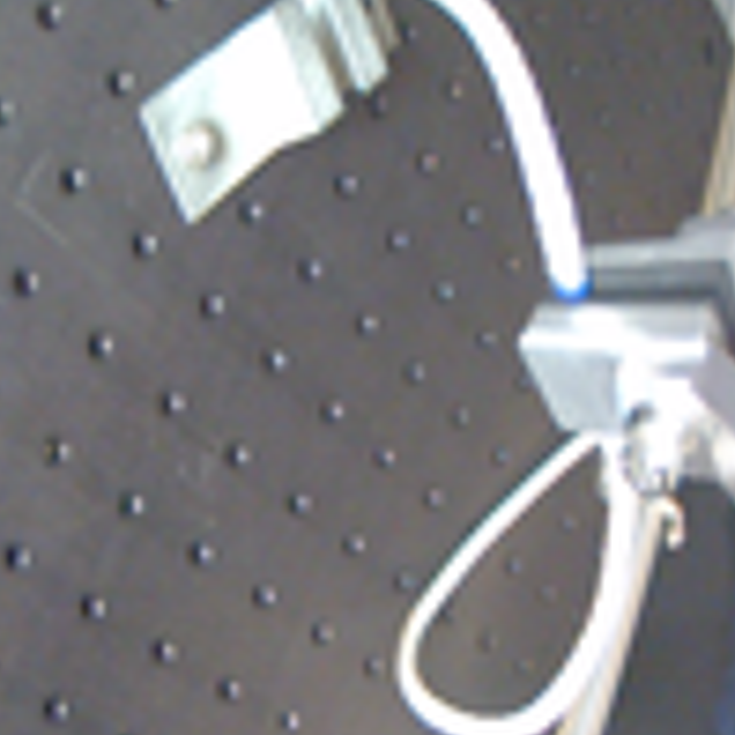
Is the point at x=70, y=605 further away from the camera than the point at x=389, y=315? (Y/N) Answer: N
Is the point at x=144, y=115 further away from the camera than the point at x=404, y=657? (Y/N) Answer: N
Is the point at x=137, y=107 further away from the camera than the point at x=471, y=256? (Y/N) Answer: N
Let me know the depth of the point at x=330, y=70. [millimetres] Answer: 229
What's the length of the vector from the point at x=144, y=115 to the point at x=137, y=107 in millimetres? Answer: 3
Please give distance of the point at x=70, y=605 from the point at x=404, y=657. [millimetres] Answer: 117
